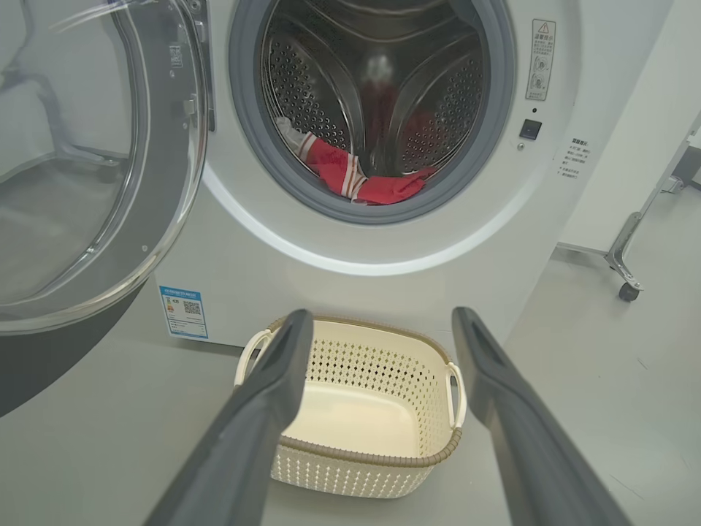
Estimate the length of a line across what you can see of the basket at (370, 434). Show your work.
Actual size ≈ 24.8 cm
Edge pixels: (353, 495), (401, 329)
Size in pixels = sqrt((401 - 353)^2 + (495 - 329)^2) = 173 px
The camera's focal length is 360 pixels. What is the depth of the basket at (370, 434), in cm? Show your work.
Distance from the camera = focal length * actual size / size in pixels = 360 * 24.8 / 173 = 51.6 cm
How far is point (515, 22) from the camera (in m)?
0.384
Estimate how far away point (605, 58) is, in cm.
38.5
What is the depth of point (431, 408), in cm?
55.0
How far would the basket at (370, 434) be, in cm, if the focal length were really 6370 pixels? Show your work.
Distance from the camera = focal length * actual size / size in pixels = 6370 * 24.8 / 173 = 913.2 cm
